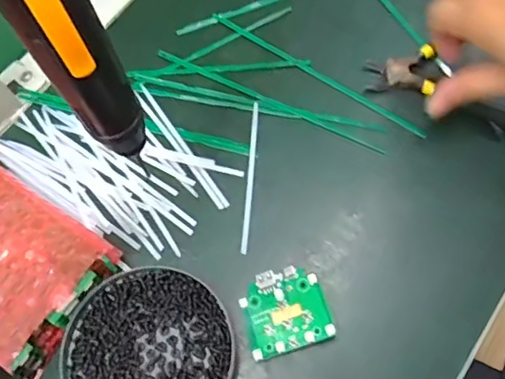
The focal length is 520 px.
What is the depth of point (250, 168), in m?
0.40
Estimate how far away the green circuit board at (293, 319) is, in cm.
35.8
